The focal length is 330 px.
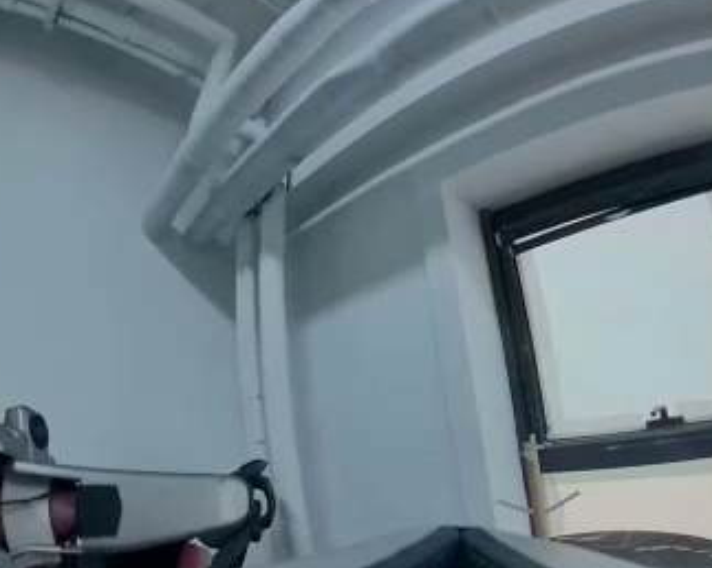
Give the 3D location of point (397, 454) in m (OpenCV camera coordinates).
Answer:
(0.110, 0.530, 0.948)

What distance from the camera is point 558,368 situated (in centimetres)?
95.1

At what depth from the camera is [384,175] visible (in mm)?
1239

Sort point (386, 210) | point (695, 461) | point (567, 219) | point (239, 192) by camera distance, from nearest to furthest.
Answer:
1. point (695, 461)
2. point (567, 219)
3. point (386, 210)
4. point (239, 192)

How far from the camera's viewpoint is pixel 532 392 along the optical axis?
3.030 feet

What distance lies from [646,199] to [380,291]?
930 millimetres

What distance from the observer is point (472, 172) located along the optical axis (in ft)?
3.203

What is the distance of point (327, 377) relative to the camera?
1.258 metres

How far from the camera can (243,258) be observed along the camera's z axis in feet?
4.571

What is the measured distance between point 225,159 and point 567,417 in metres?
1.627

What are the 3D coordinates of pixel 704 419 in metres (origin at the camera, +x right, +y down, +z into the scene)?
(0.998, 0.359, 0.560)

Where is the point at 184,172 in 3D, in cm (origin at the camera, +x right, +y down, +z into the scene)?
(-60.7, -39.5, 118.6)

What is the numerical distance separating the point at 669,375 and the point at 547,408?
0.425 meters

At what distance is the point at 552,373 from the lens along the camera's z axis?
0.964m

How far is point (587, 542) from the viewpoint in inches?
20.20

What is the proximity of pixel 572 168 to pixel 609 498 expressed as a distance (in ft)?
3.663

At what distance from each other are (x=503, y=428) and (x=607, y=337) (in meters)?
0.464

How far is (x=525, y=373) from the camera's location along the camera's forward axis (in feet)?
3.125

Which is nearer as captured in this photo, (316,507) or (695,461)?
(695,461)

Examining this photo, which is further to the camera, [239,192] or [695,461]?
[239,192]

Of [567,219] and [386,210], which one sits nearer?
[567,219]

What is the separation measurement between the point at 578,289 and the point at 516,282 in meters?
0.218

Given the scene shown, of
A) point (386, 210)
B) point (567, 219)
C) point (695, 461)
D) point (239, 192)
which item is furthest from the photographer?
point (239, 192)
